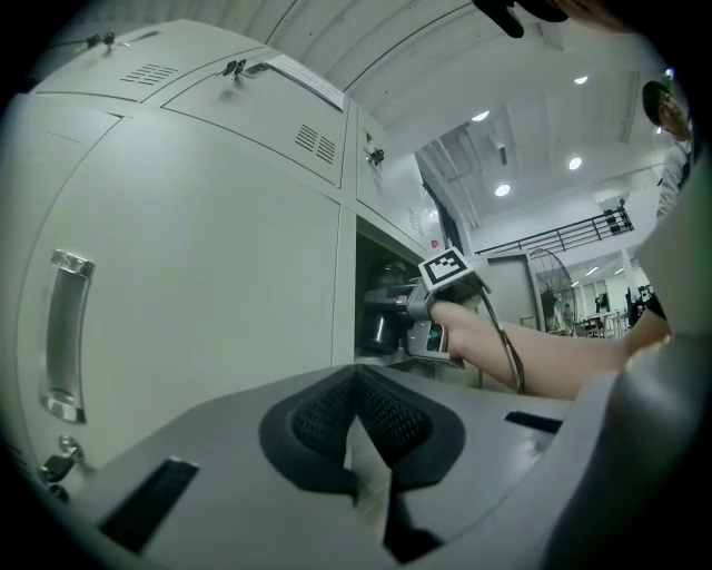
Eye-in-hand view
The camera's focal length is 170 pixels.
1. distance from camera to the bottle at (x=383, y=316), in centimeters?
27.3 cm
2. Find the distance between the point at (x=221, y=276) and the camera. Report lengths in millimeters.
109 mm
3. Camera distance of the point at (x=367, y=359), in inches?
10.6 in
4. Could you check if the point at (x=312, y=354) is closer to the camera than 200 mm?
yes
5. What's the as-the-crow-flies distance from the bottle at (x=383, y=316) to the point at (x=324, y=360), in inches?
5.5 in
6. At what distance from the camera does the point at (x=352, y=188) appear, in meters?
0.245 m
